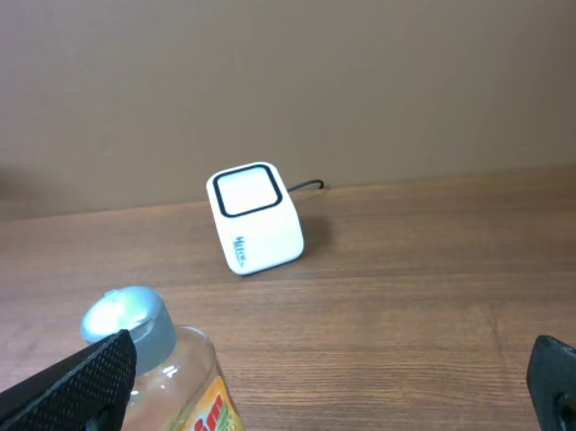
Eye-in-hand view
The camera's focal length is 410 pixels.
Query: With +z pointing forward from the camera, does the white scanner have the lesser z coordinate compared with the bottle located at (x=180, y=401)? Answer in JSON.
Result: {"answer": "no"}
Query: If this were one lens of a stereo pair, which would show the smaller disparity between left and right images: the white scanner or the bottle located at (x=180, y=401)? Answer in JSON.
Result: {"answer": "the white scanner"}
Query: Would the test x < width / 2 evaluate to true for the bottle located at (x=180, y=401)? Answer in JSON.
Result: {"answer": "yes"}
